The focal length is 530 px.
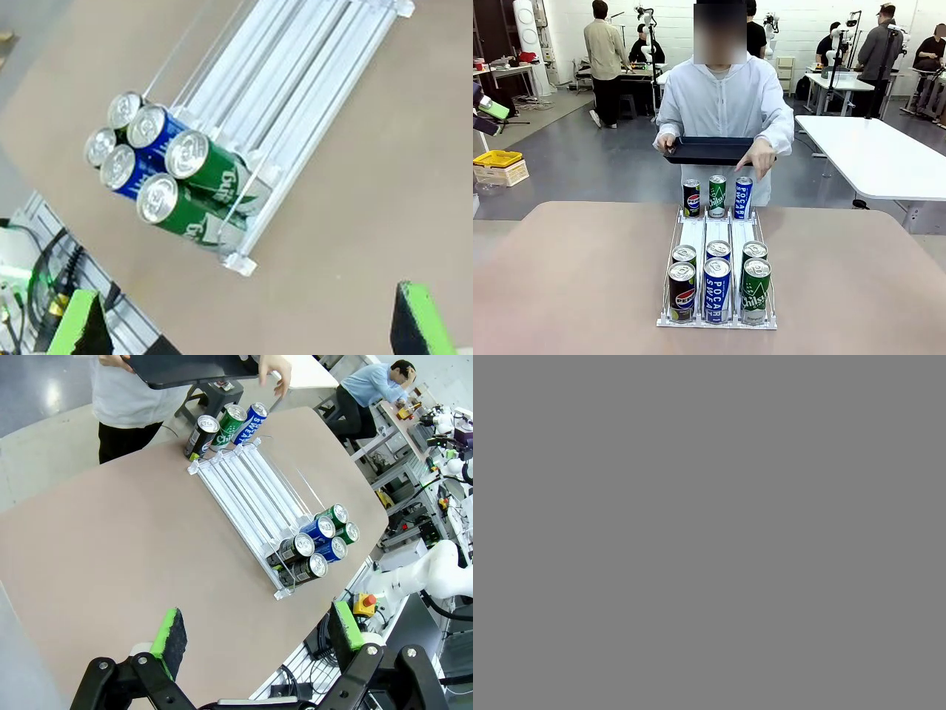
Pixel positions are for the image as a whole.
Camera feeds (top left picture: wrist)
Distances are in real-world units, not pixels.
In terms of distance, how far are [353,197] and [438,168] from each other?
9.7cm

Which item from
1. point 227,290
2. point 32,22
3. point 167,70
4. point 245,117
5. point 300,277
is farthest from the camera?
point 32,22

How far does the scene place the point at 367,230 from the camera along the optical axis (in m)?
0.539

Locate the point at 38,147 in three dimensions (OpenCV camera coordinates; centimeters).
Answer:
(-36.1, -4.9, 92.3)

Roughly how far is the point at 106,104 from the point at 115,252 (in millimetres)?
262

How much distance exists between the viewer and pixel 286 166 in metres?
0.612

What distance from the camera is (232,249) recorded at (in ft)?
1.956

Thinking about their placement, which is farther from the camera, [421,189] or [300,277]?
[300,277]

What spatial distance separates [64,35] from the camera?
102.0 centimetres

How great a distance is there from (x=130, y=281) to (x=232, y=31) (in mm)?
381

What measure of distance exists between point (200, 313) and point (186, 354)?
0.170 ft

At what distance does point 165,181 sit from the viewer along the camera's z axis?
51.7 centimetres

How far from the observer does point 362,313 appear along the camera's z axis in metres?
0.511

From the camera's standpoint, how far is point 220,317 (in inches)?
23.58

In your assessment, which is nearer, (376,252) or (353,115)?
(376,252)

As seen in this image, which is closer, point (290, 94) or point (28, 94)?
point (290, 94)

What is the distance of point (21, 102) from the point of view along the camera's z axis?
1.016 metres

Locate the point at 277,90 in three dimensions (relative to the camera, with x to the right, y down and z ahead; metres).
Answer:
(0.051, -0.108, 0.658)

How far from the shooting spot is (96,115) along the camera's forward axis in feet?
2.809

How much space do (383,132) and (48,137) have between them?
1.998 ft

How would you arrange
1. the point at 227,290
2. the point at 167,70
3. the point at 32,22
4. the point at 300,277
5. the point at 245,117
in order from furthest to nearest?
the point at 32,22 > the point at 167,70 > the point at 245,117 > the point at 227,290 > the point at 300,277

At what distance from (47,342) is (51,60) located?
1.797 ft

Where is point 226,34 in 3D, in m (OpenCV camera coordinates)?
(-0.016, -0.208, 0.755)
